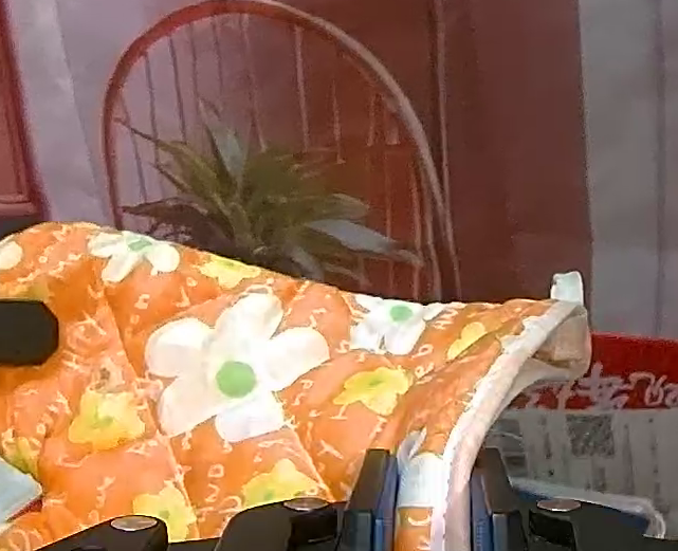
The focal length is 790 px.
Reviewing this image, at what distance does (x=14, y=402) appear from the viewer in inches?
8.11

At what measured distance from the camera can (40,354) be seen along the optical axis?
0.689ft

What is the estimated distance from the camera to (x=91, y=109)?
812 millimetres

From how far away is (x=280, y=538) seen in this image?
89mm

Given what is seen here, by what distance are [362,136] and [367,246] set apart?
93 mm

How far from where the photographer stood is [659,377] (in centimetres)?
35.2

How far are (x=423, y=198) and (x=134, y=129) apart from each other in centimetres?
33.6

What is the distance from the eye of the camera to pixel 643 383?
1.173ft

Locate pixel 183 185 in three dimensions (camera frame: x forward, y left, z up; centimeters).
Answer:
(76.3, 15.3, 8.7)

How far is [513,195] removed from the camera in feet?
1.844

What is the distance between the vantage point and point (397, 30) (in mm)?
566

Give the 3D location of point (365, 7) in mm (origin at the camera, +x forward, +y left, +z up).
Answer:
(576, -17, 202)

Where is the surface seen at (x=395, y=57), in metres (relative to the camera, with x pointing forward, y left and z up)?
(0.575, -0.040, 0.162)

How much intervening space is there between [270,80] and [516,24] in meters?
0.229

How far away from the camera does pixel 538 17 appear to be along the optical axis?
49.9 centimetres

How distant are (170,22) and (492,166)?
340 mm

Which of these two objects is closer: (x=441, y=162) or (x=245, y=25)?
(x=441, y=162)

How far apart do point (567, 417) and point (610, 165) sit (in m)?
0.204
